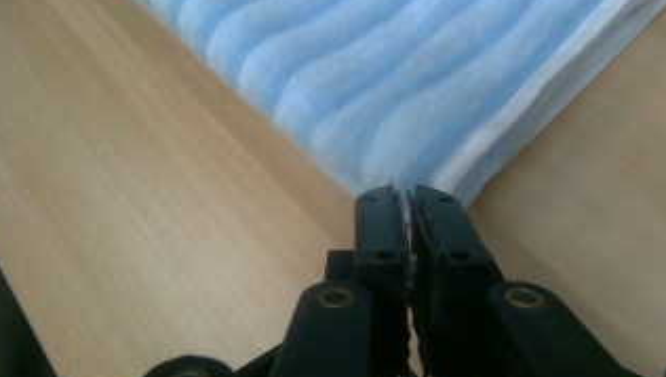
Let me check the distance from the cloth seen at <397, 49> to the point at <584, 310>. No need to be exact. Tell me briefly.
Answer: Looks like 10 cm.
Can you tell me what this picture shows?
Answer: A black gripper is at the corner of a folded, soft-looking blue and white cloth on a light brown wood-look surface.
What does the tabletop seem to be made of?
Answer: Wood or wood-look laminate
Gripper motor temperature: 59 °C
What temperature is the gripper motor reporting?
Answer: The gripper motor is reporting 59 °C.
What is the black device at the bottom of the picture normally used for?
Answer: Gripping and picking up objects
Can you tell me whether the point at <308, 266> or the point at <481, 245> is closer to the camera? Answer in a sentence.
Answer: Pretty sure it's the point at <481, 245>.
Can you tell how far the cloth seen at <397, 49> is from the camera? No need to be exact. Answer in a sentence.
Answer: I'd estimate 16 cm.
